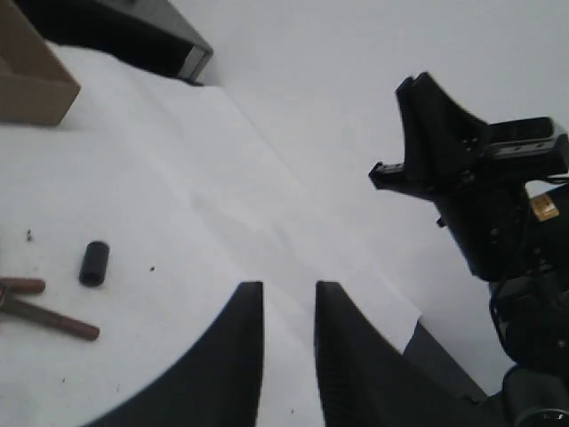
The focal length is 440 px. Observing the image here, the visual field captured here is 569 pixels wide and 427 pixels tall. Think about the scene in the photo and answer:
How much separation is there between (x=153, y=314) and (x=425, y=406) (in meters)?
0.32

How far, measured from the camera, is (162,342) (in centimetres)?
33.6

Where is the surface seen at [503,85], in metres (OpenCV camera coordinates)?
(0.329, -0.164, 0.668)

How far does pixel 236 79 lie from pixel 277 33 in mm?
126

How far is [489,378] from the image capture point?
0.70 meters

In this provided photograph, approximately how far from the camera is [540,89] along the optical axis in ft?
2.12

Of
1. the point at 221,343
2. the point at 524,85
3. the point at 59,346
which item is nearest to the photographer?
the point at 221,343

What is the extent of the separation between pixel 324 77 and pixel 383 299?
407mm

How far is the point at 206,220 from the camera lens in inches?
20.08

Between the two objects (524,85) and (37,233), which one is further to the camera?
(524,85)

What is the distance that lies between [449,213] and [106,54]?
56.5 centimetres

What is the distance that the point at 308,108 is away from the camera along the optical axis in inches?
32.62

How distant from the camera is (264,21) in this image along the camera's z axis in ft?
2.85

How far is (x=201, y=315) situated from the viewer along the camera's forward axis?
1.270 feet

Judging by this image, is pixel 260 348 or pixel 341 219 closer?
pixel 260 348

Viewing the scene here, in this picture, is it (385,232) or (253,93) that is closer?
(385,232)

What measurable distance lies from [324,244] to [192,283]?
0.32 metres

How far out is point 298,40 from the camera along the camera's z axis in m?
0.83

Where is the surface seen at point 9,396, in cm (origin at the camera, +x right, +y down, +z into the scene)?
(-14.9, 10.9, 23.9)

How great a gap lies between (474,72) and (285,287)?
45.1 cm

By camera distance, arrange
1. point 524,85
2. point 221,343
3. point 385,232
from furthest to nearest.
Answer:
point 385,232
point 524,85
point 221,343

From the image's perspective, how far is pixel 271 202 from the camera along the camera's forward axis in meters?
0.68

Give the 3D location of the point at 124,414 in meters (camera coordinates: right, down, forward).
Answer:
(-0.022, 0.031, 0.062)
